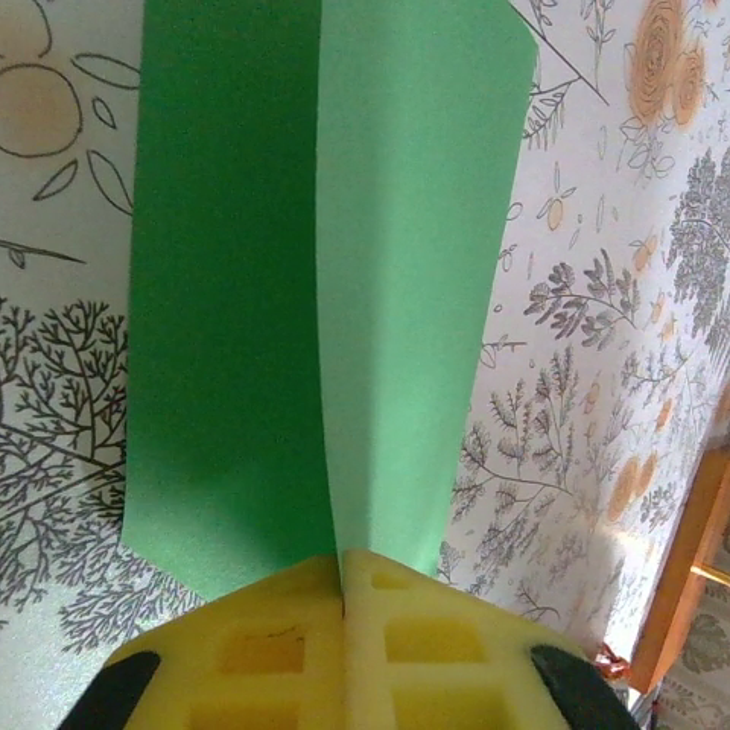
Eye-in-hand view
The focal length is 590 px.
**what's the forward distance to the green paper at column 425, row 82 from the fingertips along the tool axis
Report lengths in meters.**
Something like 0.062 meters.

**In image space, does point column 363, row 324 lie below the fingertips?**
No.

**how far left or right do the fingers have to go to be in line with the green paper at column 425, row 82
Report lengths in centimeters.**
For the green paper at column 425, row 82: 1.6 centimeters to the right.

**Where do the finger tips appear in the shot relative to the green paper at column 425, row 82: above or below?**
In the shot, the finger tips are below the green paper at column 425, row 82.

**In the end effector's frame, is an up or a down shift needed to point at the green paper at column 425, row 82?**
In gripper coordinates, pointing straight at the green paper at column 425, row 82 requires the gripper to move up.

